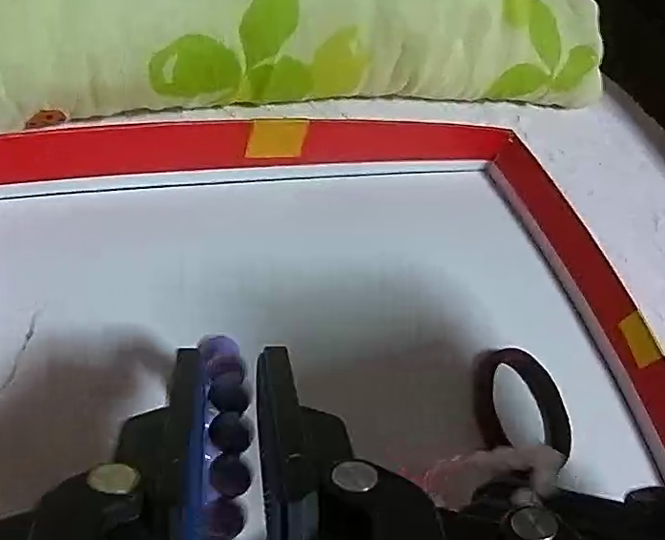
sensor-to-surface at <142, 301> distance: 186 mm
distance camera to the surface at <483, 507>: 139 mm
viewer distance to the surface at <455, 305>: 241 mm
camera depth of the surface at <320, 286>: 219 mm
